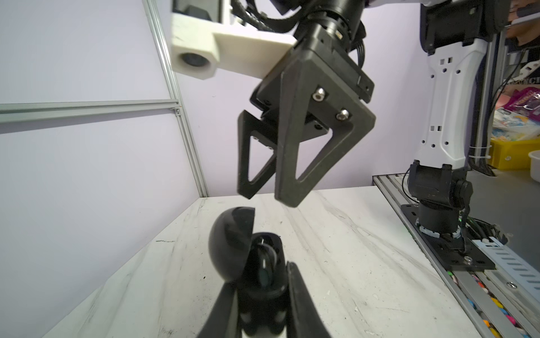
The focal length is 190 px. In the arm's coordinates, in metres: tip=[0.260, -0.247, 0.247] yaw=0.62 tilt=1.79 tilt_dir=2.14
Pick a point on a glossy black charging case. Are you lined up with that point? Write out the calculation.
Glossy black charging case: at (231, 243)
Spot straight below the gripper: (265, 274)
Error right in the picture ≈ -0.011 m
Error up in the picture ≈ -0.007 m, after correcting for the viewing angle (in raw pixels, the point is above the landing spot)
Picture right, in the arm's axes = (cos(yaw), sin(yaw)) = (cos(0.62), sin(0.62)) = (0.814, 0.581)
Picture up, in the arm's axes = (-sin(yaw), cos(yaw)) = (-0.581, 0.814)
Move = error right × picture right + error up × picture up = -0.011 × (0.814, 0.581) + (-0.007) × (-0.581, 0.814) = (-0.005, -0.012) m
Target = tip + move = (0.260, -0.247) + (-0.005, -0.012) = (0.255, -0.259) m
Length of the move = √((-0.005)² + (-0.012)²) = 0.013 m
Lined up (within 0.02 m)? 0.013 < 0.02, so yes
